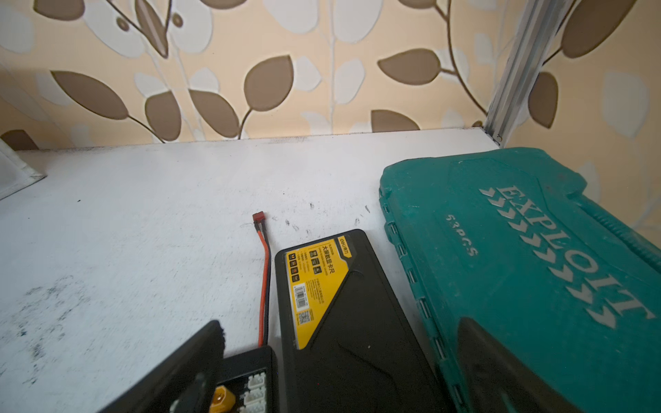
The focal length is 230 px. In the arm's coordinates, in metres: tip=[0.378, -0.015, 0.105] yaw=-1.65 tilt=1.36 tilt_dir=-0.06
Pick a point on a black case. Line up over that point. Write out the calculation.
Black case: pixel (361, 357)
Spot straight below the gripper: (344, 389)
Error right in the image ~ 0.012 m
Error up in the image ~ 0.016 m
Image right, in the arm's axes = (cos(yaw), sin(yaw)) = (cos(-1.65), sin(-1.65)) = (-0.079, -0.997)
Image up, in the arm's axes = (-sin(yaw), cos(yaw)) = (0.997, -0.079)
Move = error right * image right + error up * image up = 0.012 * (-0.079, -0.997) + 0.016 * (0.997, -0.079) = (0.015, -0.013) m
Target = tip + move = (0.378, -0.015) + (0.015, -0.013) = (0.393, -0.028) m
Length of the move = sqrt(0.015**2 + (-0.013)**2) = 0.01985 m
Lined up already (within 0.02 m)? 0.01985 < 0.02, so yes
